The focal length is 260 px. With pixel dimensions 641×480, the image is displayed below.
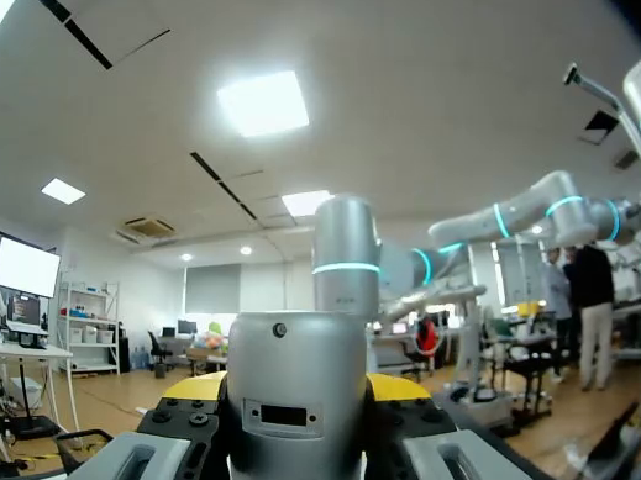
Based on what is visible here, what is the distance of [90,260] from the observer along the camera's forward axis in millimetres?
3403

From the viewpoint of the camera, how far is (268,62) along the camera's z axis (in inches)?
58.71

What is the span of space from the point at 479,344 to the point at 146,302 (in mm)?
5919

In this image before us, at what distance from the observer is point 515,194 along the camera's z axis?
3250 millimetres

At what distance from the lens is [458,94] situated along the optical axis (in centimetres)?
173.8

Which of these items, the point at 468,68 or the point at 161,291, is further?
the point at 161,291

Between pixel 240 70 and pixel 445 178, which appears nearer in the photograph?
pixel 240 70

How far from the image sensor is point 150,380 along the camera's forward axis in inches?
126.25

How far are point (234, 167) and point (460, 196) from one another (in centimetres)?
307.4

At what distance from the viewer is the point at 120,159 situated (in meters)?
2.053

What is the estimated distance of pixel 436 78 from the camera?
5.310 feet

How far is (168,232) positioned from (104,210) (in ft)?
4.228

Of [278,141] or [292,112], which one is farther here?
[278,141]

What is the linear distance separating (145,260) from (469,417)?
6.107 metres

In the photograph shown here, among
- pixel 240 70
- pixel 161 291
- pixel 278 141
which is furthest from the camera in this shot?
pixel 161 291

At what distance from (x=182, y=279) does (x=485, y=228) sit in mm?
6461

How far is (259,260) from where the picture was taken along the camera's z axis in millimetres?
5548

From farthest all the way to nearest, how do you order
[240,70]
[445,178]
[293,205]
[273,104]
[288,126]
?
[293,205]
[445,178]
[288,126]
[273,104]
[240,70]

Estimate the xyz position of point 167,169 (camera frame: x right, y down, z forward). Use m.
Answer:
(-1.635, -0.804, 2.423)

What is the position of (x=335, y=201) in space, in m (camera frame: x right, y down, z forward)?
(0.022, -0.057, 0.386)

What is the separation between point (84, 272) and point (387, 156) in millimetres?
5111

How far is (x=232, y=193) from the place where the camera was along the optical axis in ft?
10.190

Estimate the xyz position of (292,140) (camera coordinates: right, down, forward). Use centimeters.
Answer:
(-25.2, -94.3, 232.3)
